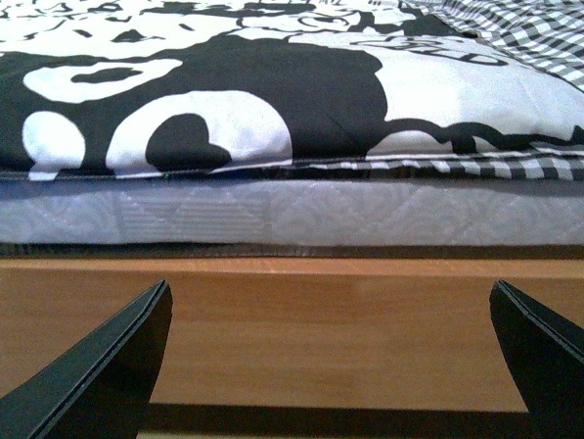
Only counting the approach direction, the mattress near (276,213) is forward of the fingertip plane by 144 millimetres.
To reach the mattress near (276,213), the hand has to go left.
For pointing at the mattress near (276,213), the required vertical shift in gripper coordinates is down.
